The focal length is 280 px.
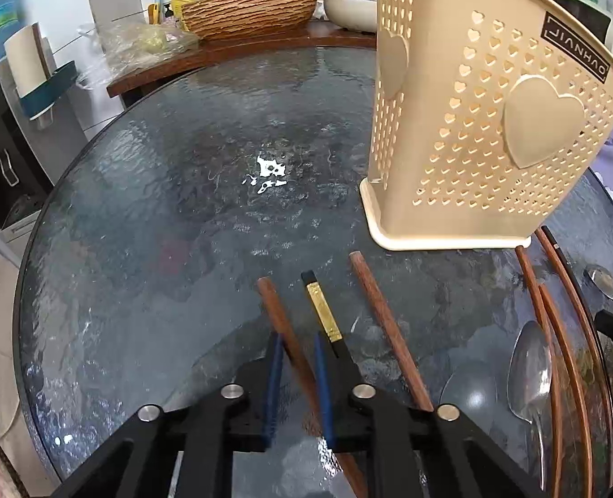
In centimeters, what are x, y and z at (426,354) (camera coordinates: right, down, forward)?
(6.2, 5.3, 12.4)

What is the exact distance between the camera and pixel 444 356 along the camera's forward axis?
0.123m

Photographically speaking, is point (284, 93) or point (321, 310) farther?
point (284, 93)

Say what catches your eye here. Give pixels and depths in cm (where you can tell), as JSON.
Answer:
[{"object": "table", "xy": [165, 190], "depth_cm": 19.9}, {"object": "spoon", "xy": [529, 379]}, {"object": "utensil holder", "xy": [480, 115], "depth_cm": 8.3}]

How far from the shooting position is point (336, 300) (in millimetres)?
144

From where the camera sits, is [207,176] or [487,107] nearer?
[487,107]

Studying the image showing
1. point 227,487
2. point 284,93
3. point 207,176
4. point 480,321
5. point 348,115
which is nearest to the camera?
point 227,487

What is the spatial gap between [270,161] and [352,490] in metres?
0.224

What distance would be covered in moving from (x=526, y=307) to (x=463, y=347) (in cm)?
6.3

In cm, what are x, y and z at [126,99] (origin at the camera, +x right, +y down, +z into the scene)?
(-49.6, -43.2, 56.5)

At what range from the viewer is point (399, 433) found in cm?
5.3

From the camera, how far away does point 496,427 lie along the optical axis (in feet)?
0.315

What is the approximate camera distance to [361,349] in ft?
0.420

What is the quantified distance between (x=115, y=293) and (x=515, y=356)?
25.2cm

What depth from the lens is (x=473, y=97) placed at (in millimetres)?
77

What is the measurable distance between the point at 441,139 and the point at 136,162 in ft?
0.873

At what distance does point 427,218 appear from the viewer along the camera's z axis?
0.141 metres

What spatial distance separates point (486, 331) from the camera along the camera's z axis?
0.129 metres
